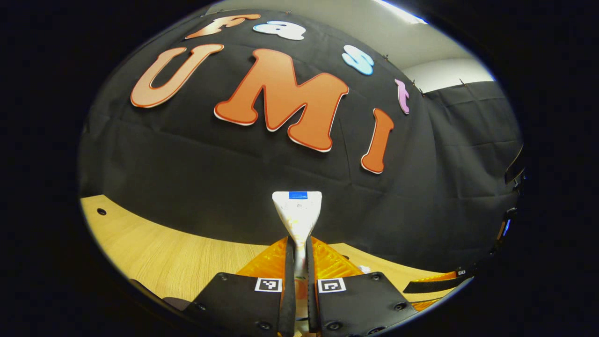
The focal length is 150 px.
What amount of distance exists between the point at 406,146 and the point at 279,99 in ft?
2.351

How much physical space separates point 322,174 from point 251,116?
30.7 centimetres

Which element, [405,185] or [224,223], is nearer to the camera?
[224,223]

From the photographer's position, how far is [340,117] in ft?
1.624

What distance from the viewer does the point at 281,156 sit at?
1.419ft

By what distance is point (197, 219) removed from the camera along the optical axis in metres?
0.338

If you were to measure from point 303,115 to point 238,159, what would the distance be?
24.5 centimetres

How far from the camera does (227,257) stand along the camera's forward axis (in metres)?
0.342

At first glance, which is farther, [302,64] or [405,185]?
[405,185]

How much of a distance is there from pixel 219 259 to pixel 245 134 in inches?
16.57

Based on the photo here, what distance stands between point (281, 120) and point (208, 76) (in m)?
0.286

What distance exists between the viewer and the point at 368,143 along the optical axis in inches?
22.62

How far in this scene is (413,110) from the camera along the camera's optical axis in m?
0.642

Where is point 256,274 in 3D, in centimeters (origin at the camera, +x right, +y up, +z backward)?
(-2.7, -7.1, -6.9)

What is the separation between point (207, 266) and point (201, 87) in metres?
0.575

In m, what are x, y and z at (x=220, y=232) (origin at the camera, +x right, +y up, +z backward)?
(-0.238, -0.204, -0.371)

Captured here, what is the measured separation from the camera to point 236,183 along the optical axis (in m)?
0.385

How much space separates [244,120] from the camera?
361 mm

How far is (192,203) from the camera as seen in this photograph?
1.087 feet

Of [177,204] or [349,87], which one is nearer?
[177,204]

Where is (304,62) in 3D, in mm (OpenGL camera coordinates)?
(17, 438, -394)
